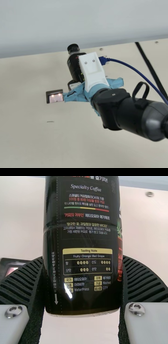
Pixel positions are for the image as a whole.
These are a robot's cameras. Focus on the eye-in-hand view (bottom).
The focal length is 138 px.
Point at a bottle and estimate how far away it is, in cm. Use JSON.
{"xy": [83, 221], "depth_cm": 8.7}
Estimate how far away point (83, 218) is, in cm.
8.7
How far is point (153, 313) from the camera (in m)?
0.061
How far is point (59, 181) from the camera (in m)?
0.089
